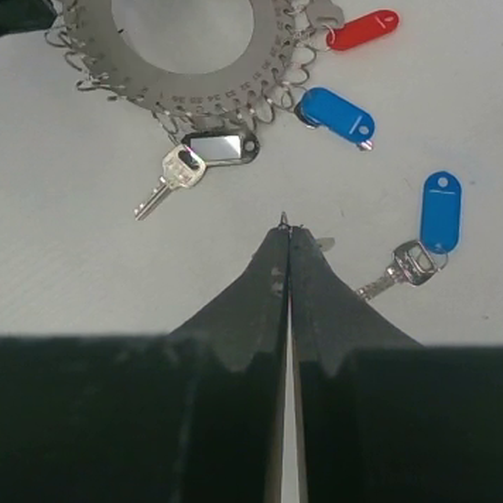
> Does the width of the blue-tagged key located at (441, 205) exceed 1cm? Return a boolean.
true
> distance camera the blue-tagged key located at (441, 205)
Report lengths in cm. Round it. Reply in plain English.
In this image, the depth of the blue-tagged key located at (441, 205) is roughly 32cm.
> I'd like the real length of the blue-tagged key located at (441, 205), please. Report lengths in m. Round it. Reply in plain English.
Lengthwise, the blue-tagged key located at (441, 205) comes in at around 0.05m.
